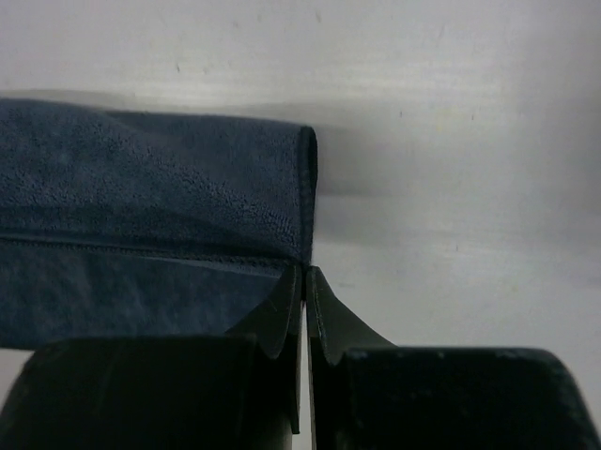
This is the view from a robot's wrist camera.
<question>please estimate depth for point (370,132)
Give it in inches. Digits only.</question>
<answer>7.6</answer>
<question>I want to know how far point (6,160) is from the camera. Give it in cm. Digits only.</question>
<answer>18.7</answer>
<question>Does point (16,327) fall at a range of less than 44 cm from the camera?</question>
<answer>Yes</answer>
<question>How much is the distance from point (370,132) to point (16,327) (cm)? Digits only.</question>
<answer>26.4</answer>
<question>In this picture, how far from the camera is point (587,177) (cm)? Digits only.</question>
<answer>18.2</answer>
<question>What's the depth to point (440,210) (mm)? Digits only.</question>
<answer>199</answer>
